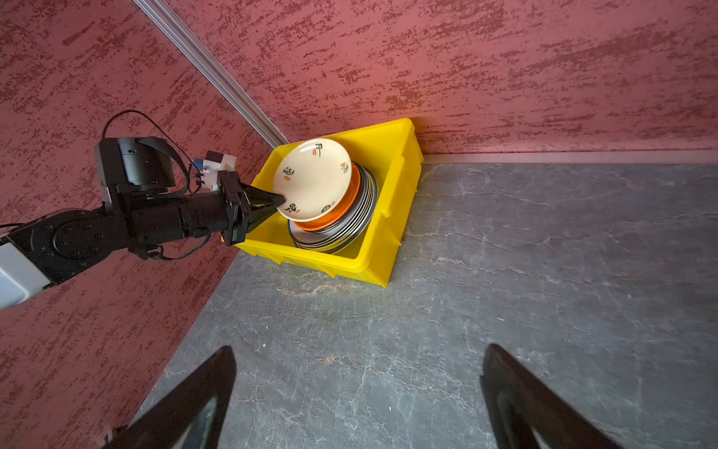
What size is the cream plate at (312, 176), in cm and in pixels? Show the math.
True span ≈ 14.9 cm
Opposite edges: (290, 219), (332, 140)
Span in the image = sqrt((332 - 290)^2 + (219 - 140)^2) = 89 px
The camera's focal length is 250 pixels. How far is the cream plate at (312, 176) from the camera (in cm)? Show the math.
Distance from the camera = focal length * true span / span in the image = 250 * 14.9 / 89 = 41.9 cm
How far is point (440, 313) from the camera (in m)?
0.320
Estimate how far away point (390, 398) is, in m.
0.301
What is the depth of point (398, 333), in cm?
33.5
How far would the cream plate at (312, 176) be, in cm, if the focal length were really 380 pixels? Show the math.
Distance from the camera = focal length * true span / span in the image = 380 * 14.9 / 89 = 63.6 cm
